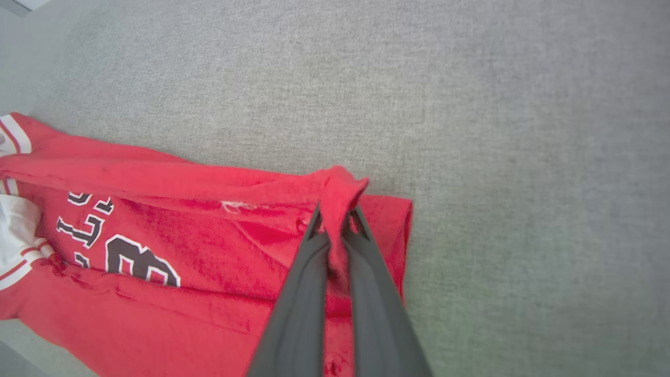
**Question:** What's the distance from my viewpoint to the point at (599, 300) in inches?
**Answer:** 4.3 inches.

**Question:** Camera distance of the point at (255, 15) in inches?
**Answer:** 8.2 inches.

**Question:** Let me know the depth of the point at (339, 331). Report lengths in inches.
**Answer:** 5.0 inches.

